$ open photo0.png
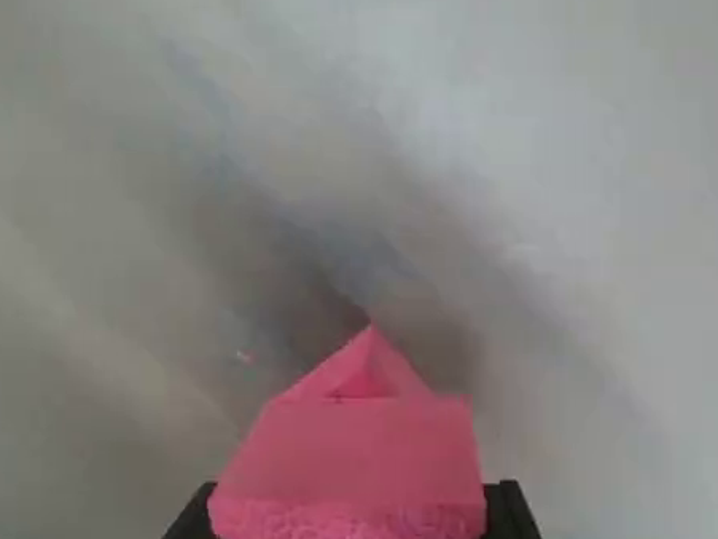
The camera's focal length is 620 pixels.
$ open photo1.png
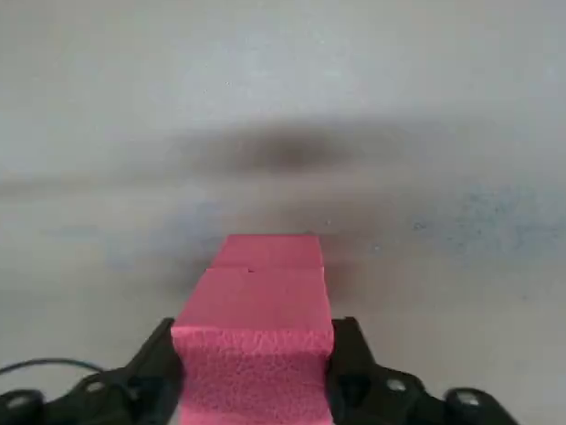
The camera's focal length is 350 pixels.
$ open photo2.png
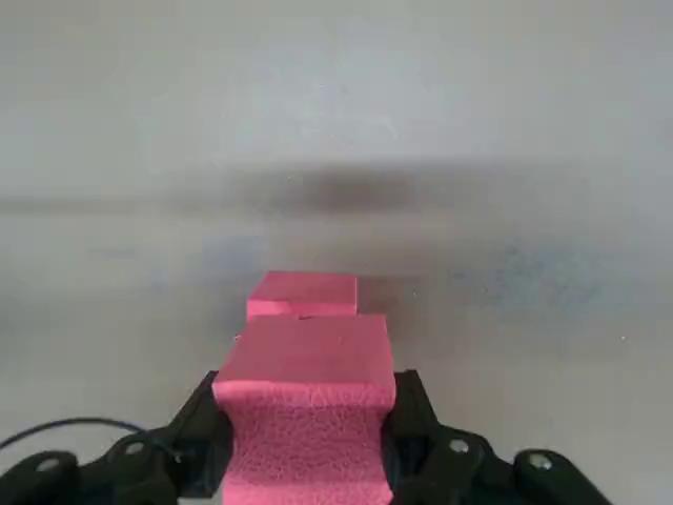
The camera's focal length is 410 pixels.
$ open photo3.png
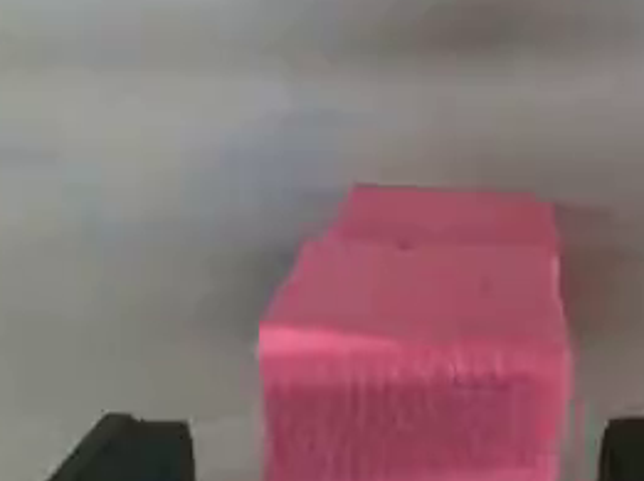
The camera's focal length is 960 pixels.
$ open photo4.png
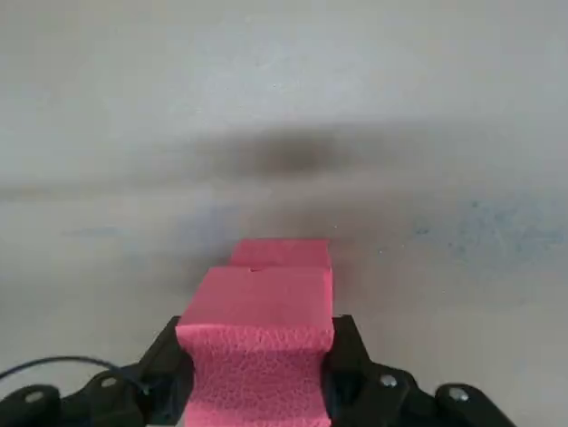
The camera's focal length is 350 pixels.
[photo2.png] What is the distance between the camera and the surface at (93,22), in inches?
Its depth is about 9.8 inches.
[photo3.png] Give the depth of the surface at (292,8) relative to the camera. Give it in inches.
11.4 inches.
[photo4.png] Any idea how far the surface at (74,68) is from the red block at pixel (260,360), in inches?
Roughly 8.7 inches.
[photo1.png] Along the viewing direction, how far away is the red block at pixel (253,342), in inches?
It's roughly 4.5 inches from the lens.
